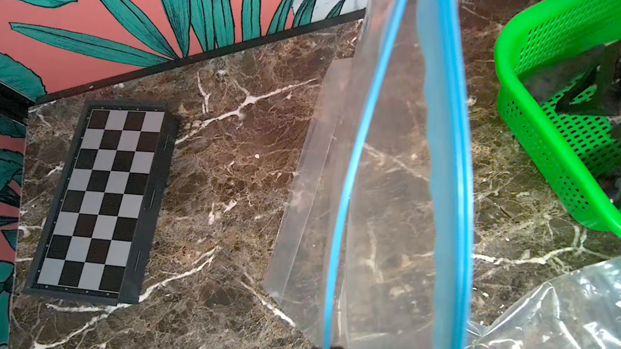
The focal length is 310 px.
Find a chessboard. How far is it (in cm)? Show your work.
Pixel: (89, 263)
Opposite edges: (81, 299), (126, 103)
Apparent span = √((126 - 81)² + (299 - 103)²) = 201 px
Actual span ≈ 24.4 cm
Distance from the camera = focal length · actual span / apparent span = 310 · 24.4 / 201 = 37.6 cm
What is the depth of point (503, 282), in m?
0.358
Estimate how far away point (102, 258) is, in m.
0.380
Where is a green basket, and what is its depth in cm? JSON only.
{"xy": [589, 15], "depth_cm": 36.1}
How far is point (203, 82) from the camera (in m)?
0.480
